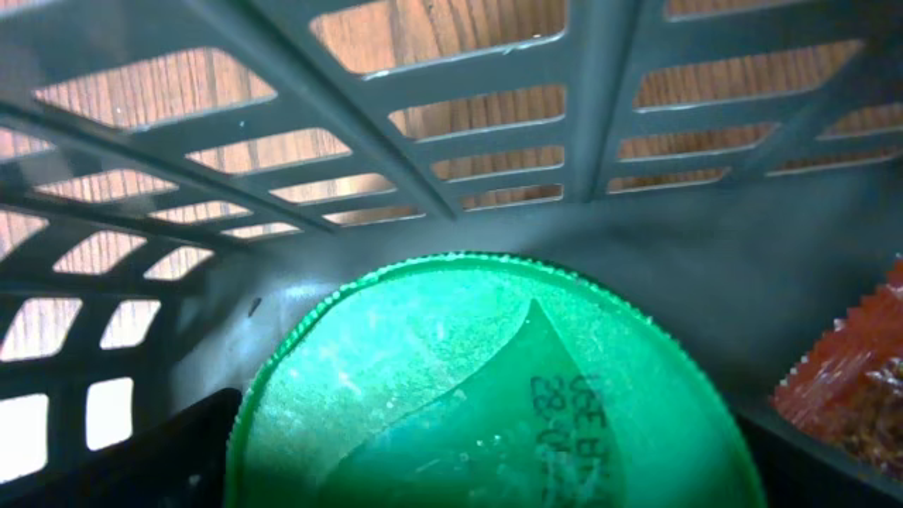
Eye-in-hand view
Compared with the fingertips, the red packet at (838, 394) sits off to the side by 92 millimeters to the right.
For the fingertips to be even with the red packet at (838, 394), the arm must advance 12 millimeters.
